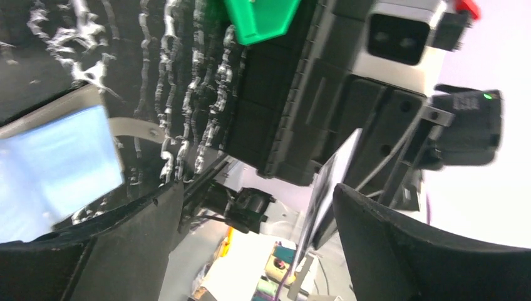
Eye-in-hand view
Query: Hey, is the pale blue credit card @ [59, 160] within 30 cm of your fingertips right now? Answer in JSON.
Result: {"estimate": true}
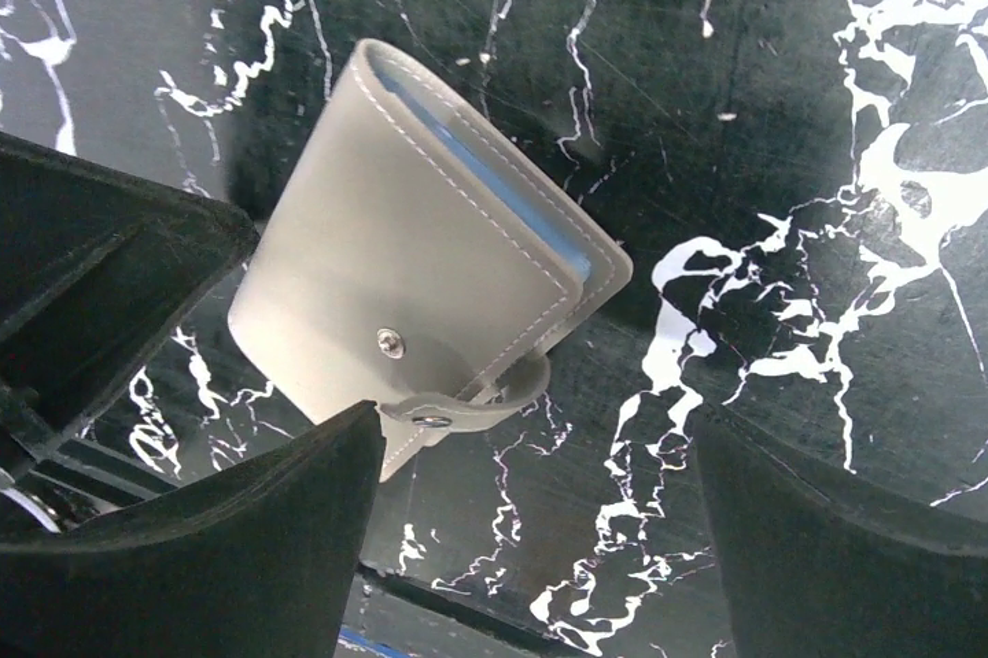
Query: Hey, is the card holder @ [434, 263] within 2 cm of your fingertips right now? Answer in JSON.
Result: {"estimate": false}
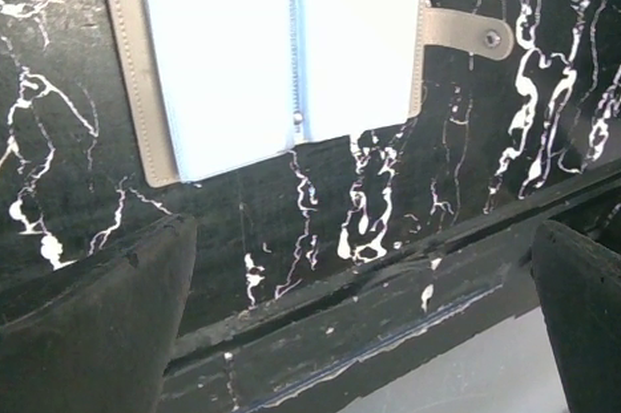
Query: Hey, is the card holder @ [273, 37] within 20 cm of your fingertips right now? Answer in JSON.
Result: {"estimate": true}
